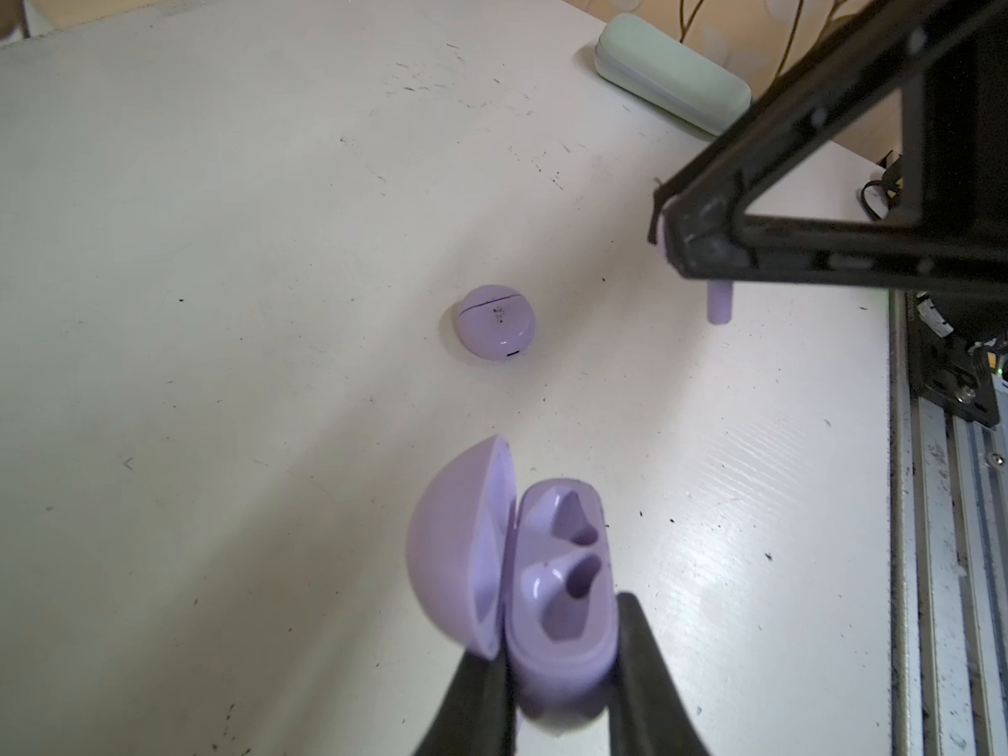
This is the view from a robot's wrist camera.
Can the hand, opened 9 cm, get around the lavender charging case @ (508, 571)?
yes
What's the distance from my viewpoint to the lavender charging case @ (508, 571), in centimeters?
approx. 8.6 cm
